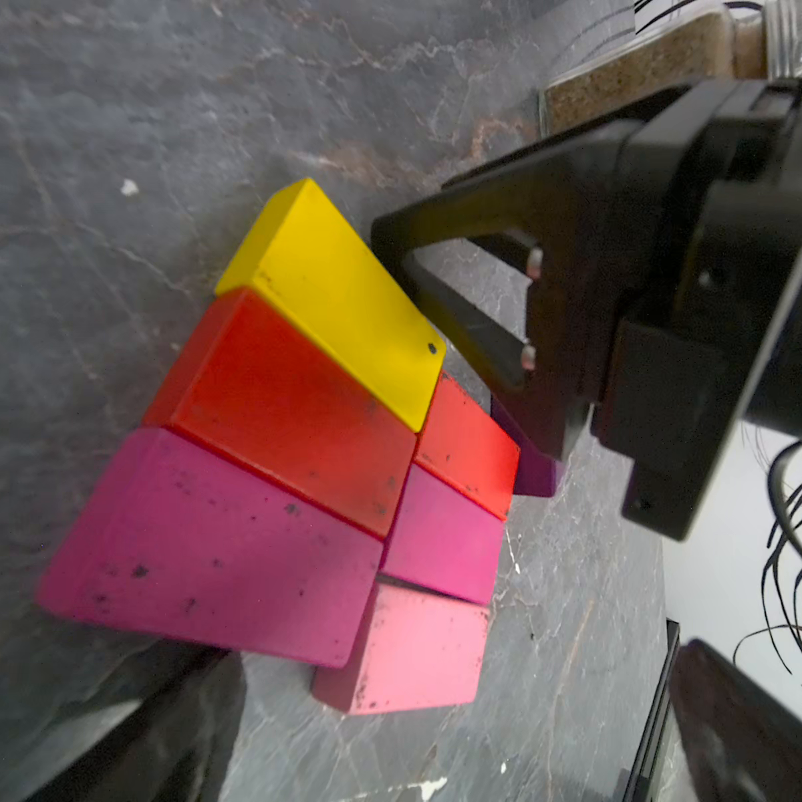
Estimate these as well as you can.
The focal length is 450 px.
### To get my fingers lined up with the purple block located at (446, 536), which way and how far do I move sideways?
It's 0.2 cm left.

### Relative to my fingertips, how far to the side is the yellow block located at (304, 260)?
3.3 cm left to line up with the yellow block located at (304, 260).

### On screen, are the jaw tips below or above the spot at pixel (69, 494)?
In the image, the jaw tips are below the spot at pixel (69, 494).

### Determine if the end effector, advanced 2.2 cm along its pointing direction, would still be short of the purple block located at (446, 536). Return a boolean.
true

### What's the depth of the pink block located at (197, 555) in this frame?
Maybe 7.8 cm.

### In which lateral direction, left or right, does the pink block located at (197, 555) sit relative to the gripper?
Left, judging by the image.

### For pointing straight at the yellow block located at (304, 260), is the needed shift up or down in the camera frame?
Up, in the camera frame.

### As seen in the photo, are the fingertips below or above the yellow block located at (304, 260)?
The fingertips appear below the yellow block located at (304, 260) in the photo.

